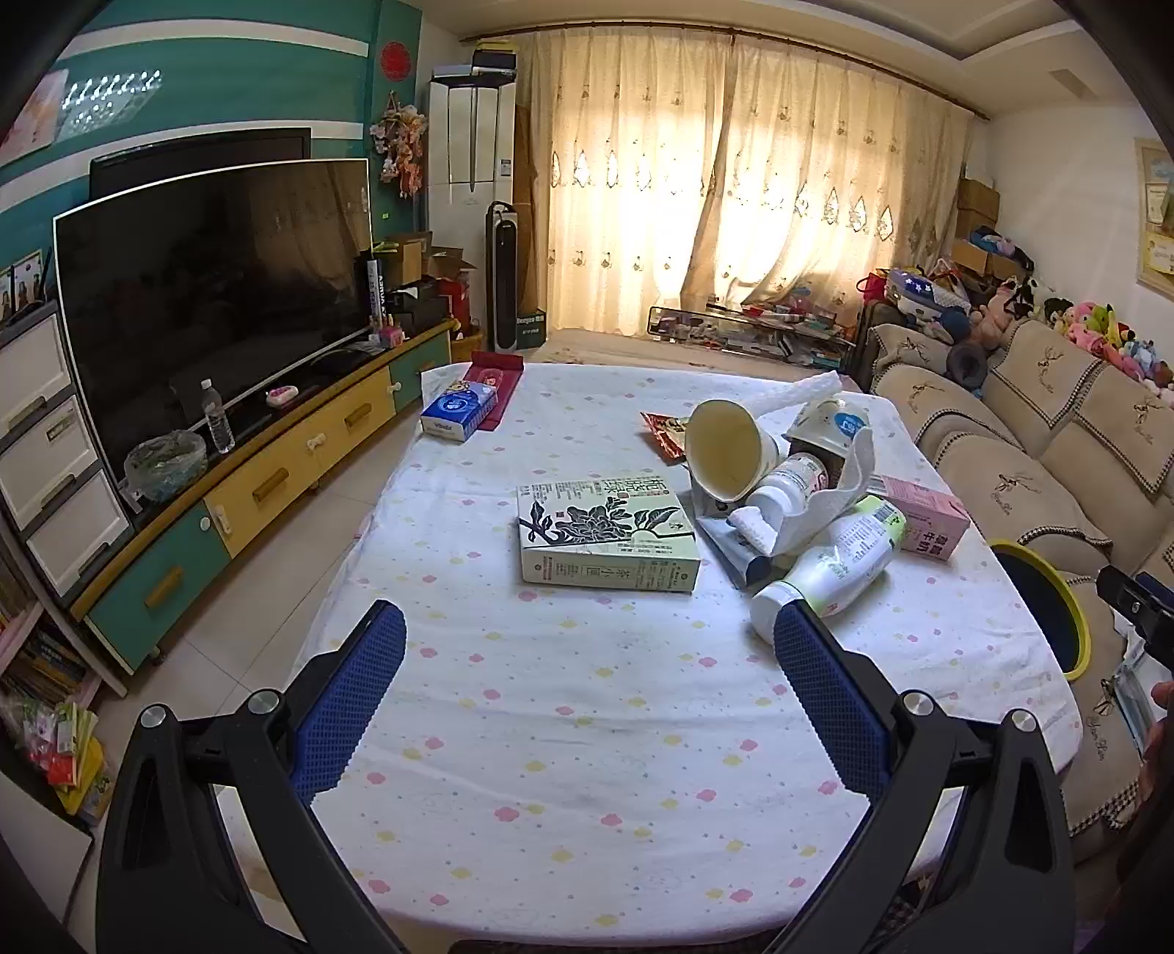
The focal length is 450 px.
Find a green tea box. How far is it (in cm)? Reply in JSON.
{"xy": [606, 533], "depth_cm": 31.9}
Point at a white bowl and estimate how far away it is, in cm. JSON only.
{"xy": [830, 426], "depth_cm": 37.4}
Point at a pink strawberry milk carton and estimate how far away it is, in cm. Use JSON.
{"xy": [929, 518], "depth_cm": 32.9}
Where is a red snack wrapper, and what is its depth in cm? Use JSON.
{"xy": [665, 434], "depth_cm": 47.0}
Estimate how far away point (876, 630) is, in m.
0.268
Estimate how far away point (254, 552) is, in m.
1.309
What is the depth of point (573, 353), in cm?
233.8
